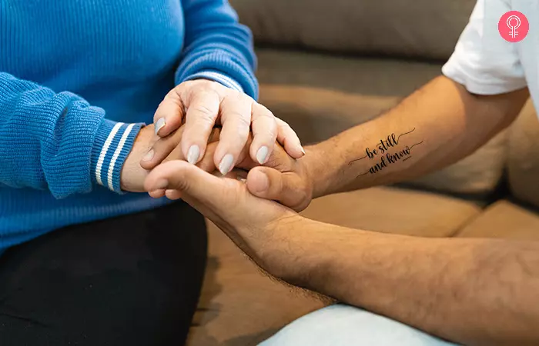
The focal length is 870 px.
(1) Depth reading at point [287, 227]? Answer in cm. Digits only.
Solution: 103
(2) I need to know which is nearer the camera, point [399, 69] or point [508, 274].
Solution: point [508, 274]
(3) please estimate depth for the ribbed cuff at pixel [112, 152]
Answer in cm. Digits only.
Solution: 105
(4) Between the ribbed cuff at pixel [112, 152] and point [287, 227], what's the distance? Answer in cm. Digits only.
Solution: 23
